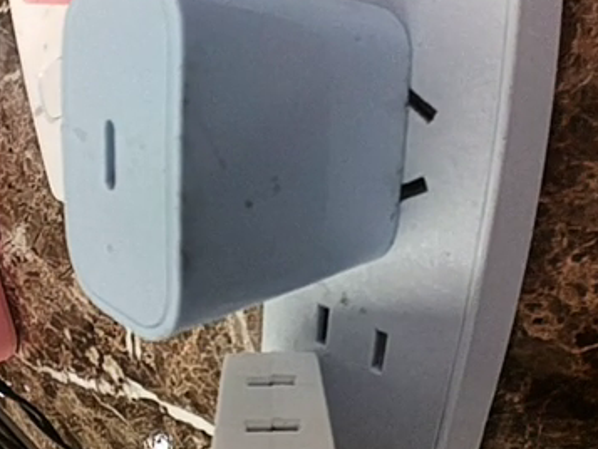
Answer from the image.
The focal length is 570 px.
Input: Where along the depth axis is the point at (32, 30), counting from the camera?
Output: Close to 5.7 in.
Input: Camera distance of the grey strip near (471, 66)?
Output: Looks like 3.0 in.
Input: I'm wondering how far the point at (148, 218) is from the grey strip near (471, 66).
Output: Straight line: 1.9 in.
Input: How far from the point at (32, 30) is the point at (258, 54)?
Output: About 4.6 in apart.
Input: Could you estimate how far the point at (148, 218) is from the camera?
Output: Roughly 2.3 in from the viewpoint.
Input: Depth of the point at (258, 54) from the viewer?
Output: Roughly 2.4 in from the viewpoint.
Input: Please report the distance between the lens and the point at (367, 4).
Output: Depth: 3.1 in.
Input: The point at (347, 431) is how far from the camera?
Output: 4.1 in or so.
